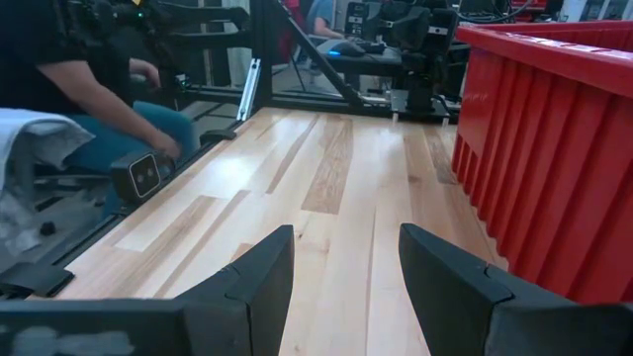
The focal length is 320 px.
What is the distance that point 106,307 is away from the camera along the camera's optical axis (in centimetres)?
3.5

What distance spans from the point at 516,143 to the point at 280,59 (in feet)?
1.985

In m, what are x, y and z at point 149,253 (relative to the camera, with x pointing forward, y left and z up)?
(0.305, 0.159, -0.071)

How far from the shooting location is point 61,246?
0.308 meters

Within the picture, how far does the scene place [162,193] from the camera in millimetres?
400

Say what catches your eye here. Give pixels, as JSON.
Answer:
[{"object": "seated person", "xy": [109, 118]}]

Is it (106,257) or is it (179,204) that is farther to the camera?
(179,204)

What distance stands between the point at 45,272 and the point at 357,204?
31.4cm

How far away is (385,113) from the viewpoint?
0.709 m

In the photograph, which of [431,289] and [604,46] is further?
[604,46]

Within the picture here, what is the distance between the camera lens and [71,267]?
11.20 inches

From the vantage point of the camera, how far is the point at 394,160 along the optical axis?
0.517 m

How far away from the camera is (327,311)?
25.7 centimetres

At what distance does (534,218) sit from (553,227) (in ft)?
0.085

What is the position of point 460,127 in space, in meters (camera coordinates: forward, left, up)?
(0.463, -0.210, 0.076)

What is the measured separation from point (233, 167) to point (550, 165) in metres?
0.379

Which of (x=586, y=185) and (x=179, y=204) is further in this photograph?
(x=179, y=204)

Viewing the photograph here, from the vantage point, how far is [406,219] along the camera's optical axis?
376 mm
